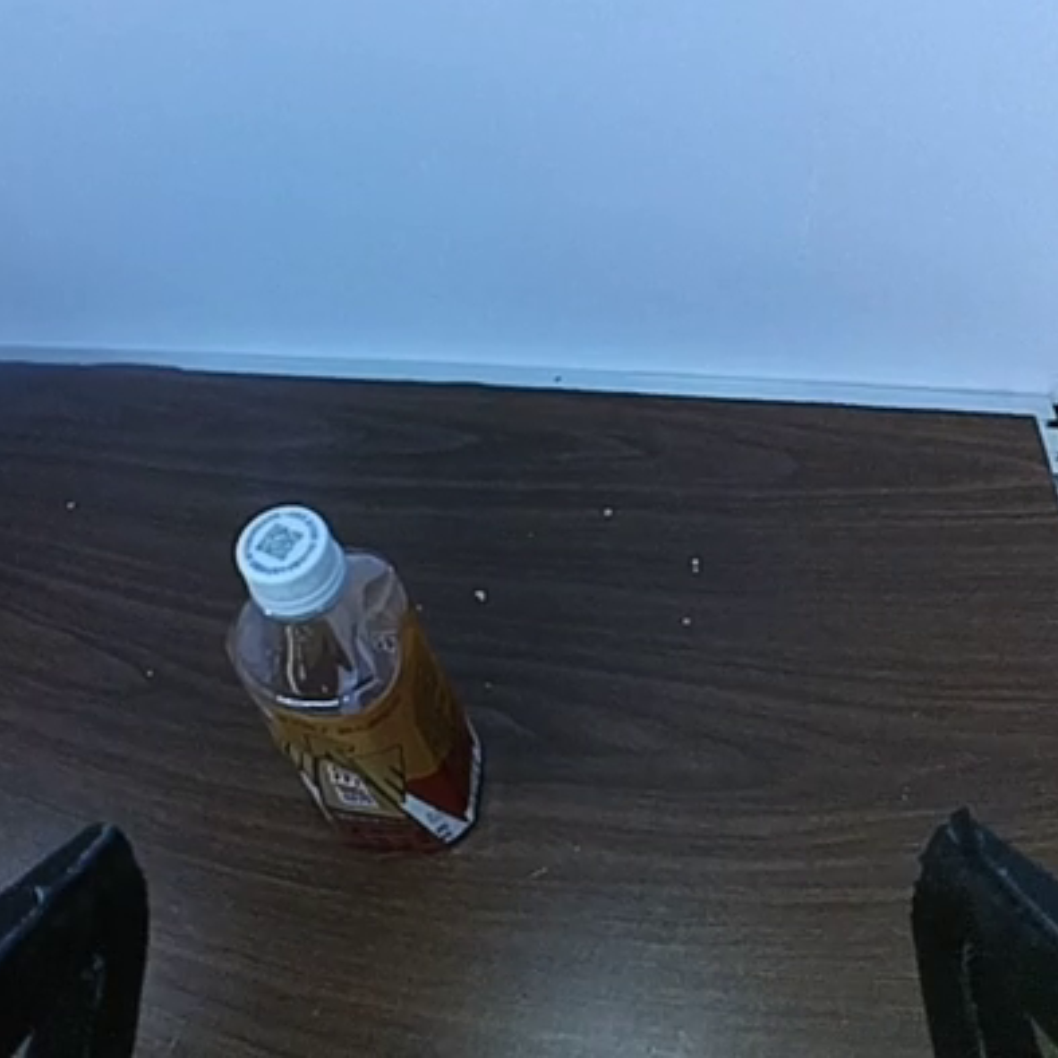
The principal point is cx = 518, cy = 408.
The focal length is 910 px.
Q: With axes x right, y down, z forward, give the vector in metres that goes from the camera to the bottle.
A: -0.056, 0.082, 0.275
